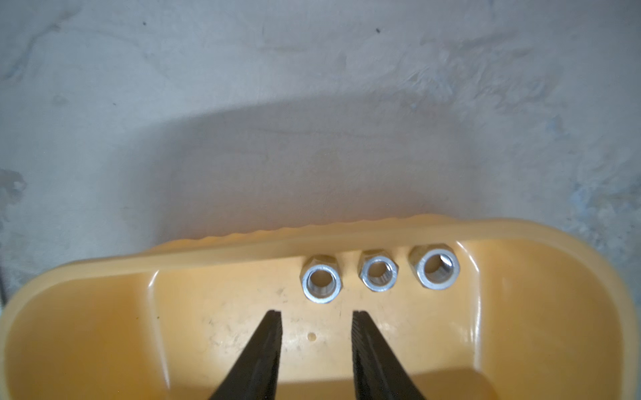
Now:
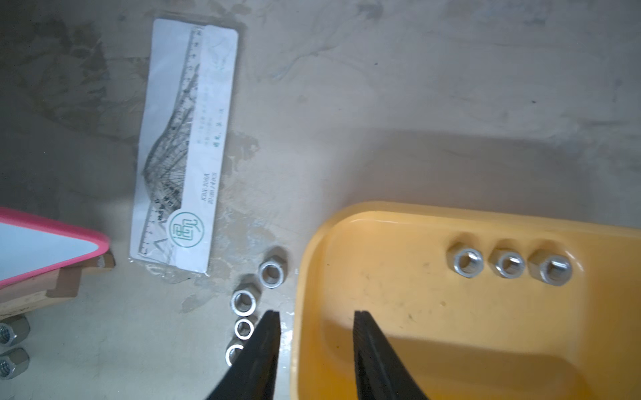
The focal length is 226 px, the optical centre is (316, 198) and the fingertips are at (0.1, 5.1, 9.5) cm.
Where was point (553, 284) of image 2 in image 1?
[436, 287]
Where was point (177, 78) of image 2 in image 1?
out of view
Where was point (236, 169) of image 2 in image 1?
[6, 219]
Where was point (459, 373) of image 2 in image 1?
out of view
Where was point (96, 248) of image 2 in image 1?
out of view
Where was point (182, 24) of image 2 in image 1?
out of view
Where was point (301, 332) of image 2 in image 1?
out of view
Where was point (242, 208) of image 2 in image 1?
[32, 268]
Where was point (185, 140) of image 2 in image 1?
out of view
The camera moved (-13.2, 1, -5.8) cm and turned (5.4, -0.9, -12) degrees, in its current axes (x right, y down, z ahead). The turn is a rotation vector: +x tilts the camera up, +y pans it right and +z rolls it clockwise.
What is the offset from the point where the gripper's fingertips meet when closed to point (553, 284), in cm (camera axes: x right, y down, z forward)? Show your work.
Same point in image 1: (436, 287)
Lens distortion: small
Corrected for the turn = (436, 287) rotated by (-5.4, 0.9, 12) degrees = (422, 339)
Shift in x = 422 - 553 = -131 px
Pixels from centre = 422 - 316 = 106 px
Depth = (focal length * move right - pixels from centre * move ahead) / shift = (226 * (-13.2) - 106 * (-5.8)) / (-131) = (-2983.2 - (-614.8)) / (-131) = -2368.4 / (-131) = 18.1 cm
Right of the camera ≈ 19.1 cm
Down from the camera ≈ 6.4 cm
Offset = (right, down, depth) - fingertips = (19.1, 6.4, 18.1) - (0.1, 5.1, 9.5) = (19.0, 1.3, 8.6) cm
Between the fingers? no
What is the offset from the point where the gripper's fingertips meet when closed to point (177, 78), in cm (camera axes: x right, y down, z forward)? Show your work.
Same point in image 1: out of view, so can't triangulate
Depth ≈ 20.8 cm
Right of the camera ≈ -12.9 cm
Down from the camera ≈ -10.3 cm
Offset = (right, down, depth) - fingertips = (-12.9, -10.3, 20.8) - (0.1, 5.1, 9.5) = (-13.0, -15.4, 11.3) cm
Between the fingers? no
